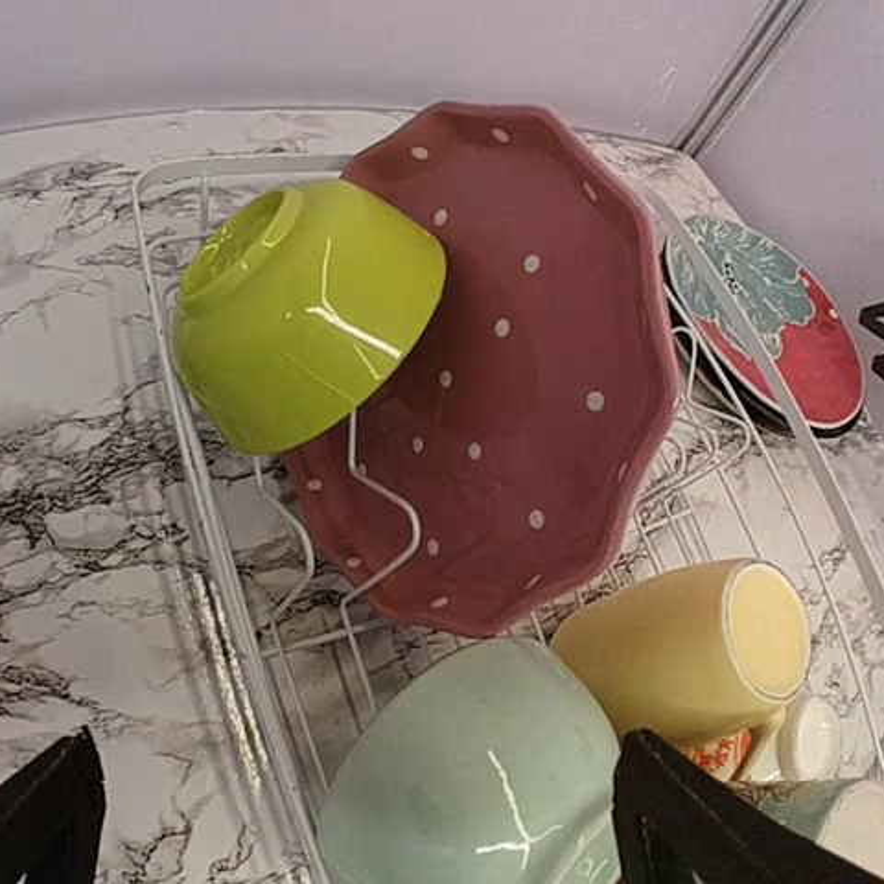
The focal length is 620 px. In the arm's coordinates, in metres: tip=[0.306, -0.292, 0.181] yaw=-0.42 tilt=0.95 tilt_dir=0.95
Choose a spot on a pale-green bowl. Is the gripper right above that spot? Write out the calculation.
Pale-green bowl: pixel (479, 778)
Spot straight below the gripper: (252, 767)
Error right in the image ≈ 0.055 m
Error up in the image ≈ -0.004 m
Image right, in the arm's axes = (cos(yaw), sin(yaw)) = (cos(-0.42), sin(-0.42)) = (0.913, -0.408)
Image up, in the arm's axes = (-sin(yaw), cos(yaw)) = (0.408, 0.913)
Move = error right · image right + error up · image up = 0.055 · (0.913, -0.408) + (-0.004) · (0.408, 0.913) = (0.049, -0.026) m
Target = tip + move = (0.306, -0.292) + (0.049, -0.026) = (0.355, -0.318) m
Length of the move = √(0.049² + (-0.026)²) = 0.055 m
Lined up (within 0.02 m)? 0.055 ≥ 0.02, so no
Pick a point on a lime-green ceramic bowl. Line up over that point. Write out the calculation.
Lime-green ceramic bowl: pixel (312, 293)
Spot straight below the gripper: (252, 767)
Error right in the image ≈ -0.002 m
Error up in the image ≈ 0.137 m
Image right, in the arm's axes = (cos(yaw), sin(yaw)) = (cos(-0.42), sin(-0.42)) = (0.913, -0.408)
Image up, in the arm's axes = (-sin(yaw), cos(yaw)) = (0.408, 0.913)
Move = error right · image right + error up · image up = -0.002 · (0.913, -0.408) + 0.137 · (0.408, 0.913) = (0.054, 0.126) m
Target = tip + move = (0.306, -0.292) + (0.054, 0.126) = (0.360, -0.166) m
Length of the move = √(0.054² + 0.126²) = 0.137 m
Lined up before the move (within 0.02 m)? 0.137 ≥ 0.02, so no
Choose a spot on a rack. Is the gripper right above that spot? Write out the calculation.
Rack: pixel (312, 663)
Spot straight below the gripper: (252, 767)
Error right in the image ≈ 0.027 m
Error up in the image ≈ 0.048 m
Image right, in the arm's axes = (cos(yaw), sin(yaw)) = (cos(-0.42), sin(-0.42)) = (0.913, -0.408)
Image up, in the arm's axes = (-sin(yaw), cos(yaw)) = (0.408, 0.913)
Move = error right · image right + error up · image up = 0.027 · (0.913, -0.408) + 0.048 · (0.408, 0.913) = (0.044, 0.033) m
Target = tip + move = (0.306, -0.292) + (0.044, 0.033) = (0.350, -0.259) m
Length of the move = √(0.044² + 0.033²) = 0.055 m
Lined up (within 0.02 m)? 0.055 ≥ 0.02, so no
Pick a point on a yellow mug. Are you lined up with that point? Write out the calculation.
Yellow mug: pixel (693, 654)
Spot straight below the gripper: (252, 767)
Error right in the image ≈ 0.142 m
Error up in the image ≈ 0.030 m
Image right, in the arm's axes = (cos(yaw), sin(yaw)) = (cos(-0.42), sin(-0.42)) = (0.913, -0.408)
Image up, in the arm's axes = (-sin(yaw), cos(yaw)) = (0.408, 0.913)
Move = error right · image right + error up · image up = 0.142 · (0.913, -0.408) + 0.030 · (0.408, 0.913) = (0.142, -0.031) m
Target = tip + move = (0.306, -0.292) + (0.142, -0.031) = (0.448, -0.323) m
Length of the move = √(0.142² + (-0.031)²) = 0.145 m
Lined up (within 0.02 m)? 0.145 ≥ 0.02, so no
